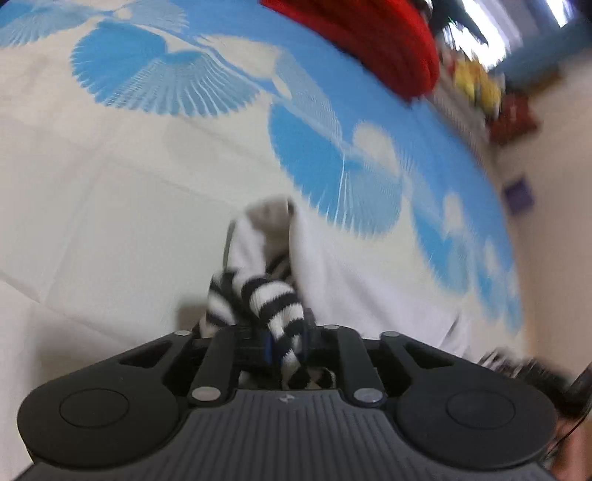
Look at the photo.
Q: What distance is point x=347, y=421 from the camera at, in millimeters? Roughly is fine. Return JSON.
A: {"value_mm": 50}
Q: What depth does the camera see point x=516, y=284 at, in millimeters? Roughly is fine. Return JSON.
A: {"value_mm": 875}
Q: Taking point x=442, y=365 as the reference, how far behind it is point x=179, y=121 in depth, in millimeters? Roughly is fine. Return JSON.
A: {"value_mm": 174}
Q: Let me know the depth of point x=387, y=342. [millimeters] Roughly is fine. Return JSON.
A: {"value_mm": 86}
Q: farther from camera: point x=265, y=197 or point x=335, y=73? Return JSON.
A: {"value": "point x=335, y=73"}
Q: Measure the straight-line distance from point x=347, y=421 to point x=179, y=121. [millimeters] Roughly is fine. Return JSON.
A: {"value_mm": 285}
